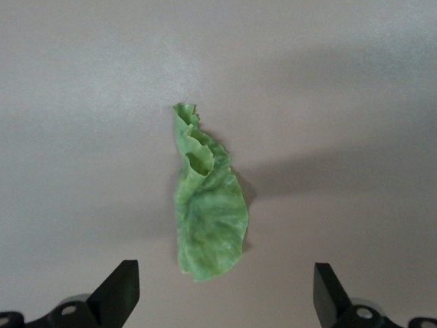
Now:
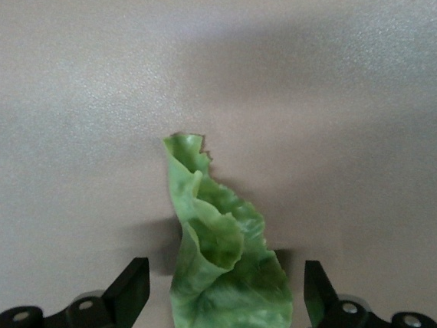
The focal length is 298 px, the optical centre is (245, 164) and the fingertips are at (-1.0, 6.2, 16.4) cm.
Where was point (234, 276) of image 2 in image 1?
[210, 189]
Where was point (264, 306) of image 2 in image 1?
[230, 213]
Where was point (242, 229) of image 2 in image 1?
[216, 161]
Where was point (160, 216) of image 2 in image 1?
[169, 153]
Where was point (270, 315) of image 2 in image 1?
[233, 219]
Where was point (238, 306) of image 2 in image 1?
[213, 210]
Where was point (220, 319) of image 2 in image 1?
[203, 216]
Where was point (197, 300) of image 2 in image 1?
[188, 202]
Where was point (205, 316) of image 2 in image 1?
[193, 214]
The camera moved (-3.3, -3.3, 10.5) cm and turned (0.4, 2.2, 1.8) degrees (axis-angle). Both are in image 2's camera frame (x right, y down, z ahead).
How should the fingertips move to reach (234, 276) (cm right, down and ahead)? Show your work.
Match in image 1: (210, 189)
Lens distortion: small
With the camera's turn undone = (210, 189) rotated by (-0.4, -2.2, -1.8) degrees = (199, 193)
Shift in y = 193 - 276 = -83 px
Pixels from centre = 193 - 164 = 29 px
Depth = (focal length × move down - pixels from centre × move ahead) / shift = (298 × (-3.3) - 29 × 10.5) / (-83) = (-983.4 - 304.5) / (-83) = -1287.9 / (-83) = 15.5 cm
Right of the camera = (x - centre x) × depth / focal length = (234 - 245) × 15.5 / 298 = -0.6 cm
Down from the camera = (y - centre y) × depth / focal length = (276 - 164) × 15.5 / 298 = 5.8 cm
From the fingertips = (right, down, depth) - fingertips = (-0.6, 5.8, 15.5) - (-1.0, 6.2, 16.4) = (0.4, -0.4, -0.9) cm
Between the fingers? yes
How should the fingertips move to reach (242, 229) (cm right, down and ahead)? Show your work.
Match in image 1: (216, 161)
Lens distortion: small
With the camera's turn undone = (216, 161) rotated by (-0.4, -2.2, -1.8) degrees = (204, 164)
Shift in y = 164 - 229 = -65 px
Pixels from centre = 164 - 164 = 0 px
Depth = (focal length × move down - pixels from centre × move ahead) / shift = (298 × (-3.3) - 0 × 10.5) / (-65) = (-983.4 - 0) / (-65) = -983.4 / (-65) = 15.1 cm
Right of the camera = (x - centre x) × depth / focal length = (242 - 245) × 15.1 / 298 = -0.2 cm
Down from the camera = (y - centre y) × depth / focal length = (229 - 164) × 15.1 / 298 = 3.3 cm
From the fingertips = (right, down, depth) - fingertips = (-0.2, 3.3, 15.1) - (-1.0, 6.2, 16.4) = (0.8, -2.9, -1.3) cm
Between the fingers? no
